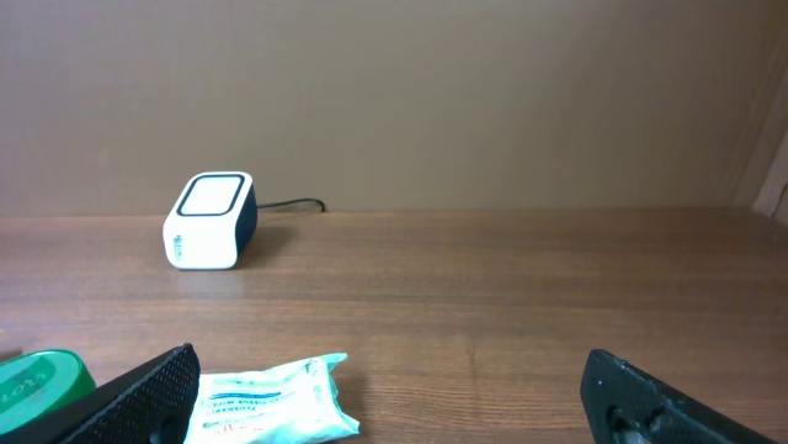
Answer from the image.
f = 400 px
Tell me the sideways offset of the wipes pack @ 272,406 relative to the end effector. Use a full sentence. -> The TCP must translate sideways to align with the wipes pack @ 272,406, by 8.1 cm to the left.
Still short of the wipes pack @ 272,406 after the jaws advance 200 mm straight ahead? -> No
